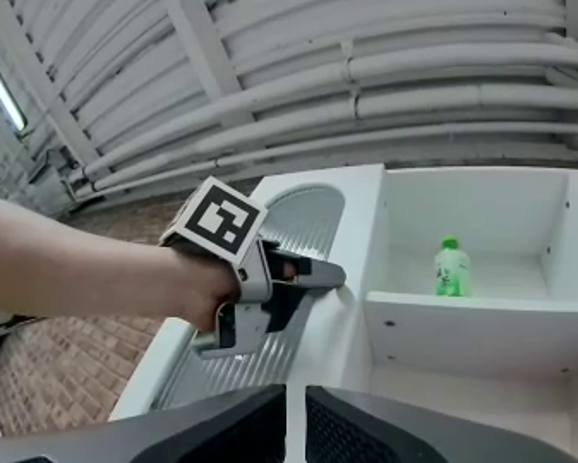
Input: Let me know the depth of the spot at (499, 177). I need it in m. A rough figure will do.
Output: Its depth is about 0.43 m.
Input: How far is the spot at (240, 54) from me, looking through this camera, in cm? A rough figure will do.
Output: 140 cm.
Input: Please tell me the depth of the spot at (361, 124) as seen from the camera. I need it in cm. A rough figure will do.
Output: Looks like 111 cm.
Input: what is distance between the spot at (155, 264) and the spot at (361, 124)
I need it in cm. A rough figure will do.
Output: Around 113 cm.
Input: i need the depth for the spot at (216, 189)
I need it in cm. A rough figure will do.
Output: Depth: 24 cm.
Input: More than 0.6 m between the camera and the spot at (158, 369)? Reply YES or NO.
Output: NO
